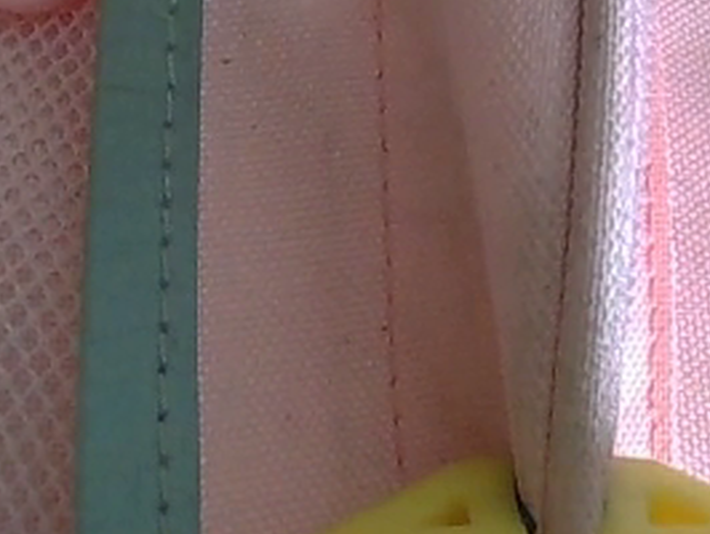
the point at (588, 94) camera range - 9.5 centimetres.
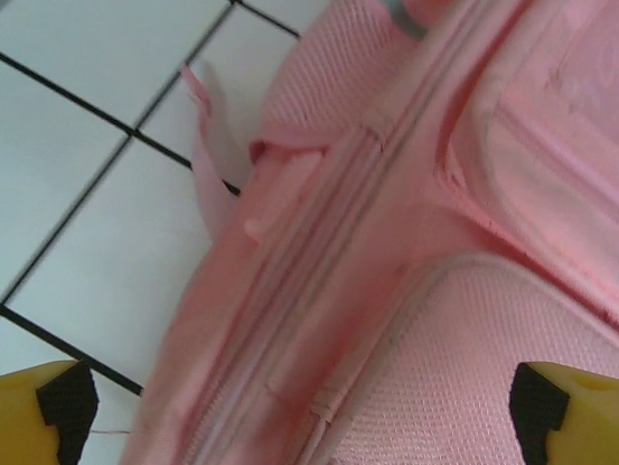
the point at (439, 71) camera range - 15.8 centimetres.
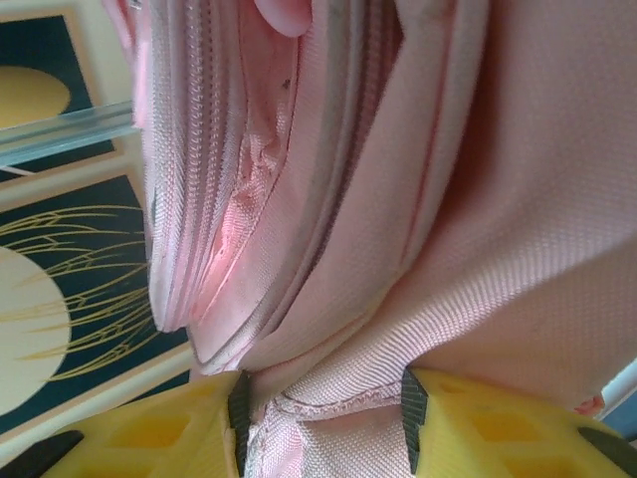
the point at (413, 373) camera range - 8.3 centimetres.
